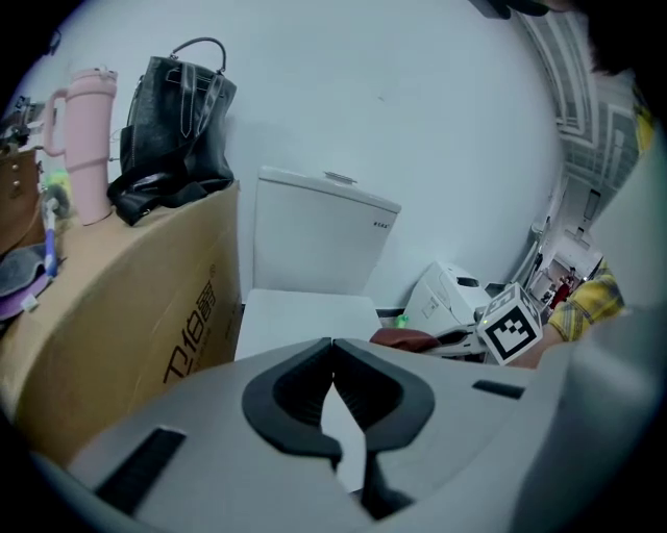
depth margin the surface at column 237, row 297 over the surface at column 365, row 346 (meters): 0.50
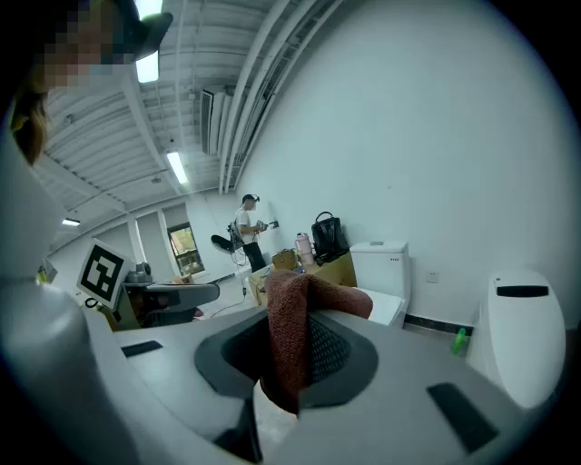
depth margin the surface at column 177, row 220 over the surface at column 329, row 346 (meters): 3.13
